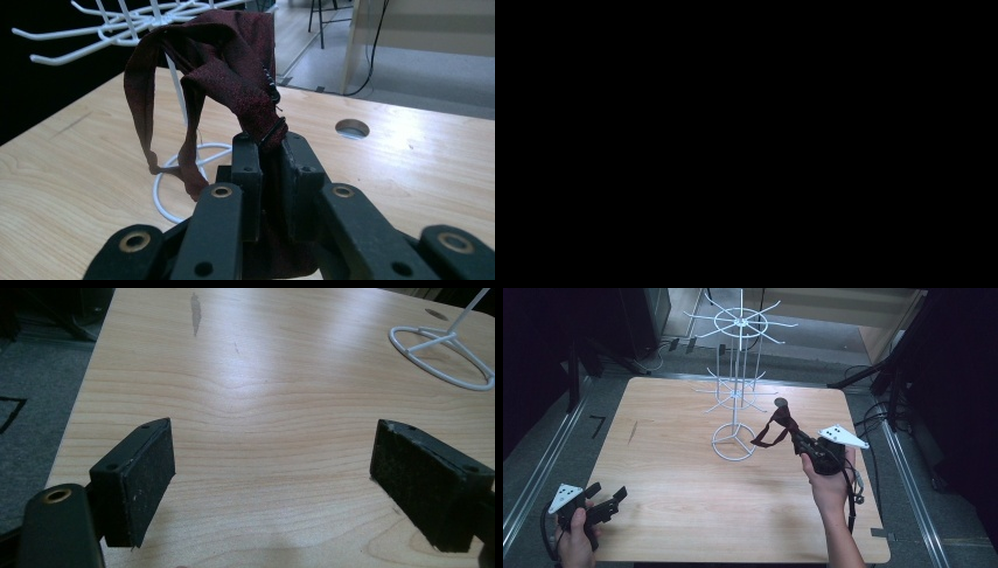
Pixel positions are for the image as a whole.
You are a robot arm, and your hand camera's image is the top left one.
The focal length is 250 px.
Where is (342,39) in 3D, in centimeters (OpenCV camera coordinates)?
(82.3, -86.7, 217.7)

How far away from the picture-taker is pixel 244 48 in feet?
0.342

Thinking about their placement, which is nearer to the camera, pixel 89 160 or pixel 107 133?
pixel 89 160

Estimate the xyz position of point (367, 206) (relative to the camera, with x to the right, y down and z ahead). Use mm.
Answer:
(31, 17, 65)

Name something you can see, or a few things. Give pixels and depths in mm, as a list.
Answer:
- dark red cloth strap (232, 64): 105 mm

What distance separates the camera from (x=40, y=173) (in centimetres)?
38.4

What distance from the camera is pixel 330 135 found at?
0.371 metres

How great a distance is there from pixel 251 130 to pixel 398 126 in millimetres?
355

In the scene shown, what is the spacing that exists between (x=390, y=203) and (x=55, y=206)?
0.416m

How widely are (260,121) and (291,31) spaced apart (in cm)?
261.1

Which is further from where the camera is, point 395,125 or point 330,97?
point 330,97

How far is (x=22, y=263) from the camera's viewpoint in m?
0.276

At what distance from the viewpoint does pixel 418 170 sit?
31.2 cm

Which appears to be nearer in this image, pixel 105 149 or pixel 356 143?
pixel 356 143

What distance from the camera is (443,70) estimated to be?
1675 mm

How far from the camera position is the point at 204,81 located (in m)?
0.094

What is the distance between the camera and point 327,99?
1.429ft
